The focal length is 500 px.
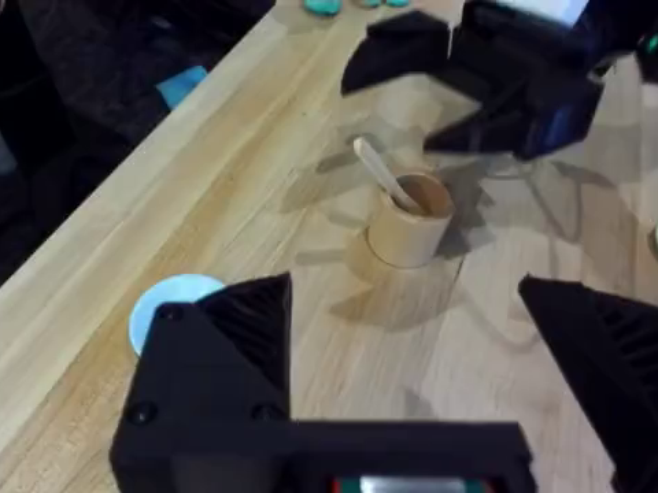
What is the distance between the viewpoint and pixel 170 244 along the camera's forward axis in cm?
40.6

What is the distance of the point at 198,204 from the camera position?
0.435m

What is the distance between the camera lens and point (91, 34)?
196.7 cm

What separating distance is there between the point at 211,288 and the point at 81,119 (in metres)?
1.561

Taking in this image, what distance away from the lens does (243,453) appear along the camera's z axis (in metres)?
0.092

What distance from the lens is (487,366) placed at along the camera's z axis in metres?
0.370

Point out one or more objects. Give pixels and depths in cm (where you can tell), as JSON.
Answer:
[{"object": "brown container", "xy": [410, 225], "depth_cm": 37.4}, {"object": "wooden spoon", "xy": [383, 174]}]

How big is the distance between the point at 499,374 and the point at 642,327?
23.6 cm

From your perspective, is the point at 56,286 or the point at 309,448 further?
the point at 56,286

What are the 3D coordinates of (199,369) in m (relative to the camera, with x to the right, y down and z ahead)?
(-0.031, 0.029, 0.117)

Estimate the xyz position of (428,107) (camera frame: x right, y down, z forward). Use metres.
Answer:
(0.106, -0.150, 0.549)

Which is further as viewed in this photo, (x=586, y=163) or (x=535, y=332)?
(x=586, y=163)

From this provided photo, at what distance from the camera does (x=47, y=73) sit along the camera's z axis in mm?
1059

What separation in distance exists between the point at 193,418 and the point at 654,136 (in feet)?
1.979

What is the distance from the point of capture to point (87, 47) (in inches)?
75.31

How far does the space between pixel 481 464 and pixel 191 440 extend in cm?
5.4

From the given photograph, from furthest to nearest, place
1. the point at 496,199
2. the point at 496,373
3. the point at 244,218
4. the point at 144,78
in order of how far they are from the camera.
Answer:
the point at 144,78 → the point at 496,199 → the point at 244,218 → the point at 496,373

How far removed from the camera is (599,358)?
13.9cm
